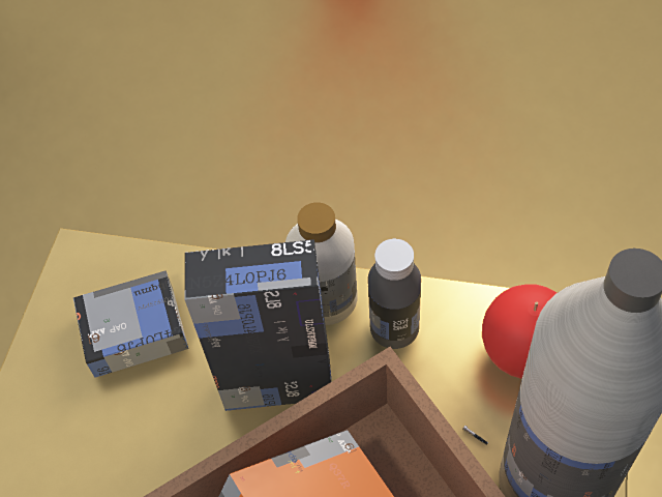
distance from the bottle at (x=394, y=295) to point (x=576, y=326)?
A) 5 cm
B) 24 cm
C) 11 cm
B) 24 cm

Tell me: point (x=443, y=438) or the box at (x=129, y=324), which is nearer the camera?
A) point (x=443, y=438)
B) the box at (x=129, y=324)
A) point (x=443, y=438)

Which object lies further away from the lens, the bottle at (x=394, y=295) or point (x=96, y=212)?
A) point (x=96, y=212)
B) the bottle at (x=394, y=295)
A) point (x=96, y=212)

Estimate the distance that separates point (x=292, y=330) and the box at (x=129, y=324).
A) 19 cm
B) 10 cm
C) 34 cm
A) 19 cm

Answer this for the image: point (x=352, y=279) closer to the camera than point (x=576, y=326)?
A) No
B) Yes
A) No

